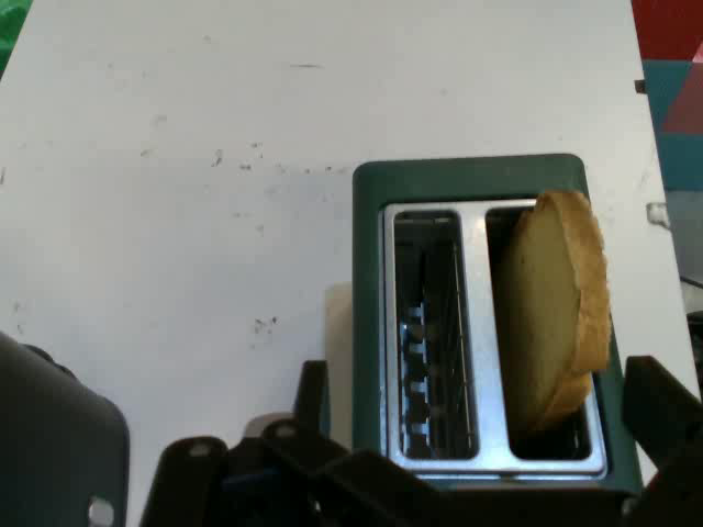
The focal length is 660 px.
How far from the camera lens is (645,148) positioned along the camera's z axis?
1.826ft

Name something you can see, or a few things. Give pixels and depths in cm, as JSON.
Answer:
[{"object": "toaster", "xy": [490, 328], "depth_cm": 32.0}]

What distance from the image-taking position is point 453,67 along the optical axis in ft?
2.023

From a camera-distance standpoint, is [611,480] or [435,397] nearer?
[611,480]

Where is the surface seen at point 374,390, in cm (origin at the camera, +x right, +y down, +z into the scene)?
(1.0, 6.0, 31.2)

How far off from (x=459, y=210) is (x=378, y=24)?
36.2 cm

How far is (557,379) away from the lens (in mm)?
290

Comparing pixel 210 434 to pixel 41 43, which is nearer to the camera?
pixel 210 434

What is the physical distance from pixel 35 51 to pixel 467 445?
598 millimetres

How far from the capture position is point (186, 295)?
525mm

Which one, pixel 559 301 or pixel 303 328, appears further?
pixel 303 328

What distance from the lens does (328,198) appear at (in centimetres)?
55.9

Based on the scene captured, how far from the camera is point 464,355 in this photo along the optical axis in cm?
32.9

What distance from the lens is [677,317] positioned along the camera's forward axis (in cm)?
48.2

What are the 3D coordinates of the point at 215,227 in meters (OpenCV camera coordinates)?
(-0.114, -0.029, 0.554)

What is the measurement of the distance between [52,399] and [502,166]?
0.925ft

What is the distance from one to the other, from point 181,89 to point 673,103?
75.0 centimetres

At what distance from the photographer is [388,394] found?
1.016 ft
